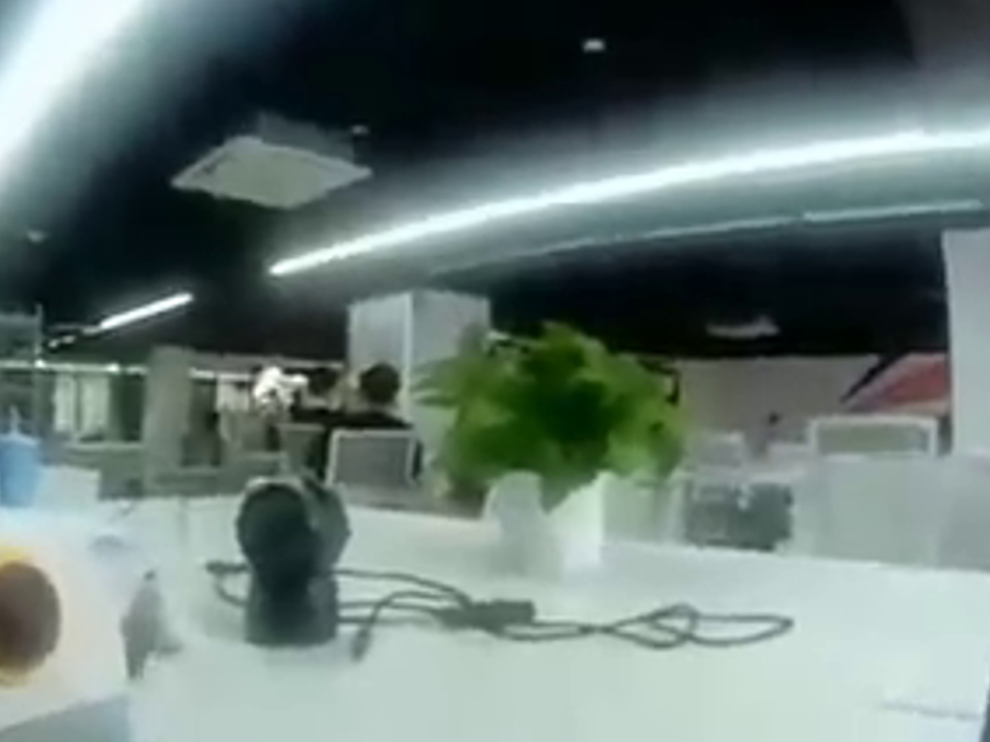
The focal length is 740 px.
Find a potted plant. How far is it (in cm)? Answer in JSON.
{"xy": [554, 411], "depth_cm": 85.2}
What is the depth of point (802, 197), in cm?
351.8
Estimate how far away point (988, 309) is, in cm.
339.3
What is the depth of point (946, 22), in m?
1.951
